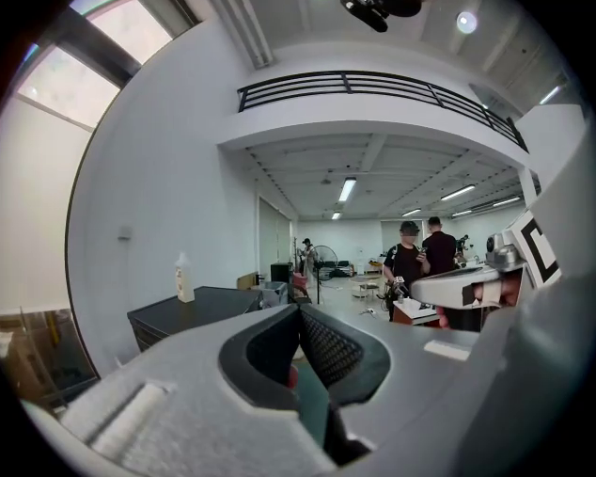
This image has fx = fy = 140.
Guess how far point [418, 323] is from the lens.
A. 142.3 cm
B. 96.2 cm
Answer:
B
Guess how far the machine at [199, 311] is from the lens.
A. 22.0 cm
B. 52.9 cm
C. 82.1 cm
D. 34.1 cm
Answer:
B
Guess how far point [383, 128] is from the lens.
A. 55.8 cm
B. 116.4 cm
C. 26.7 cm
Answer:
B
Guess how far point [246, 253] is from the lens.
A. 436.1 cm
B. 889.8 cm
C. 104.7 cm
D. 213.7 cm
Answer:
D
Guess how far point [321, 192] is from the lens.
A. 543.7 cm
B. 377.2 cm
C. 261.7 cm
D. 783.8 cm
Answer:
B
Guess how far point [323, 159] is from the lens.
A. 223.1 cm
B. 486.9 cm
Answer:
A
